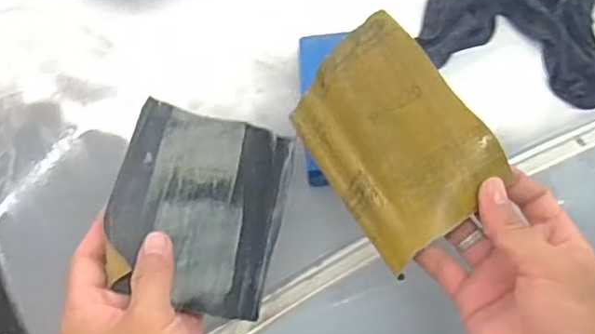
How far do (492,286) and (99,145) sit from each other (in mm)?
337

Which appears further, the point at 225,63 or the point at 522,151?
the point at 225,63

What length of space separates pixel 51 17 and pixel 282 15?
252 millimetres

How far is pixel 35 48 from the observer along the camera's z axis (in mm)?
641

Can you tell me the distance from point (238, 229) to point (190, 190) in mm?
40

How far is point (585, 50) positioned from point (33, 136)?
0.483 m

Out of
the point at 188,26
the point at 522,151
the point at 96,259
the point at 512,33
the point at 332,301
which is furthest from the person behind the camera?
the point at 188,26

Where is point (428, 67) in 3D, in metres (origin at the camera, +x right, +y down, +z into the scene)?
(0.080, -0.061, 0.390)

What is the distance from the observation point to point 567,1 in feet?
1.824

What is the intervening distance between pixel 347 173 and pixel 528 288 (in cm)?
12.6

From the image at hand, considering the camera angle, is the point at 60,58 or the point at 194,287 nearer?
the point at 194,287

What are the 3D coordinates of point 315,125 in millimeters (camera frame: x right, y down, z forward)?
(12, -28, 426)

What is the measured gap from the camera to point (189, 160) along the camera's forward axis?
1.399 feet

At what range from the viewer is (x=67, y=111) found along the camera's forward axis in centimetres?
58.4

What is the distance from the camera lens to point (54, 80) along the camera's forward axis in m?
0.608

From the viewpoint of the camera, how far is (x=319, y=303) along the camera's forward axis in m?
0.458

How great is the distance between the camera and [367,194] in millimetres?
389

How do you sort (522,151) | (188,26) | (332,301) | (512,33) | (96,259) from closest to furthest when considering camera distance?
1. (96,259)
2. (332,301)
3. (522,151)
4. (512,33)
5. (188,26)

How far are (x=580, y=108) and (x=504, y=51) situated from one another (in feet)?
0.279

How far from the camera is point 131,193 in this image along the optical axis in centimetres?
40.3

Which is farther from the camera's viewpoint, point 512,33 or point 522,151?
point 512,33

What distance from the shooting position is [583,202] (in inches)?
18.96

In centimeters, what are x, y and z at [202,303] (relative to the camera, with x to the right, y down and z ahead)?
(-5.6, 8.0, 38.3)
